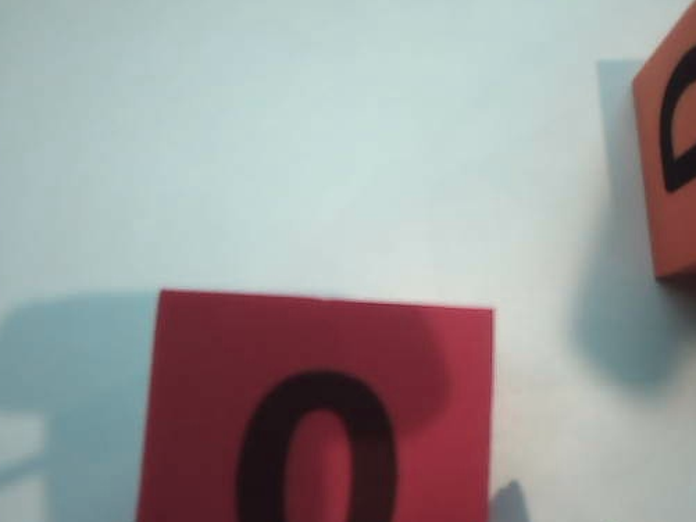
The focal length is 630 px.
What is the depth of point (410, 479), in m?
0.091
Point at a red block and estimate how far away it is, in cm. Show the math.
Location: (318, 436)
Edges: (145, 459), (486, 469)
Span in the image = √((486 - 145)² + (469 - 459)²) = 341 px
Real span ≈ 4.7 cm
Depth = focal length · real span / span in the image = 630 · 4.7 / 341 = 8.7 cm
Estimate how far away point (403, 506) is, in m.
0.090
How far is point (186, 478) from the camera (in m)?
0.086
